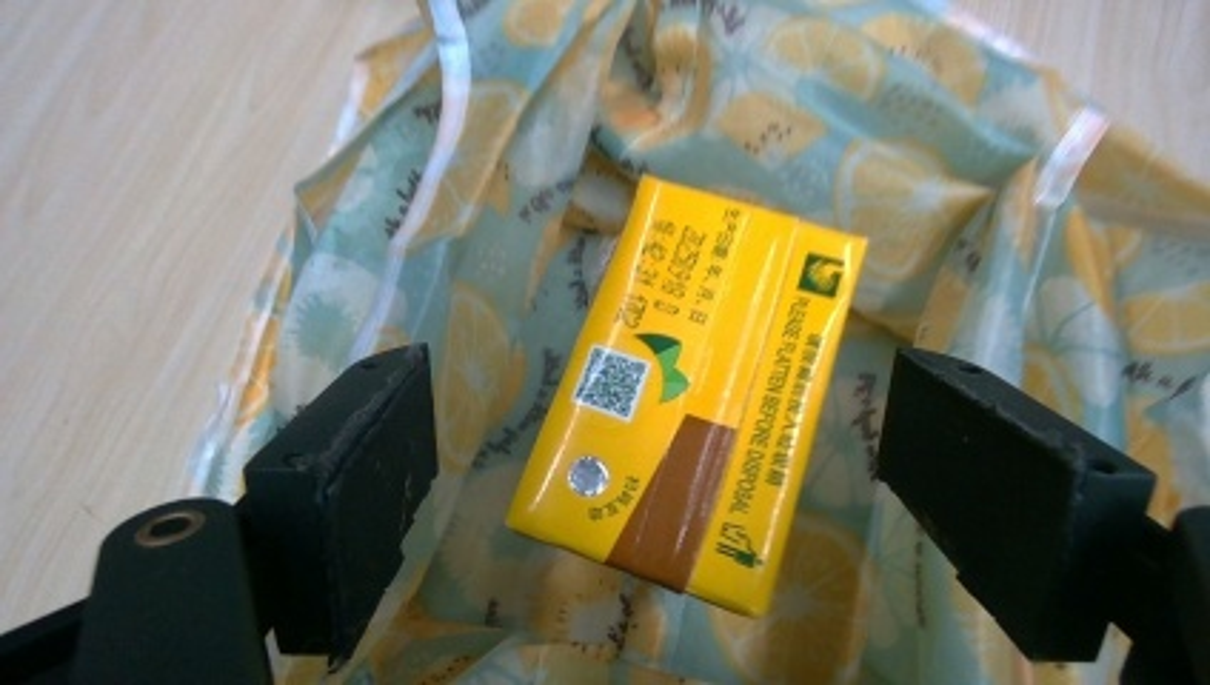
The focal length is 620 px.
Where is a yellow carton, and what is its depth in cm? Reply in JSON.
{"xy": [660, 480], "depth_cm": 9.3}
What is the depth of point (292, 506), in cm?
6.4
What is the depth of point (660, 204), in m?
0.107
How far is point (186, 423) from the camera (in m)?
0.216
